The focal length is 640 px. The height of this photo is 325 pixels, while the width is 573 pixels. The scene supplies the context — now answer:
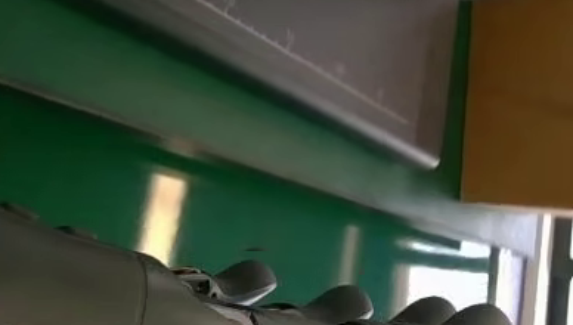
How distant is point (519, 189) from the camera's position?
602 millimetres

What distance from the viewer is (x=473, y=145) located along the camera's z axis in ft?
2.07

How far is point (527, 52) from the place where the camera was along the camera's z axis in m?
0.60

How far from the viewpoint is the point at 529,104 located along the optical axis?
596 mm

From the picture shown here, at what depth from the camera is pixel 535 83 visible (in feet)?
1.95
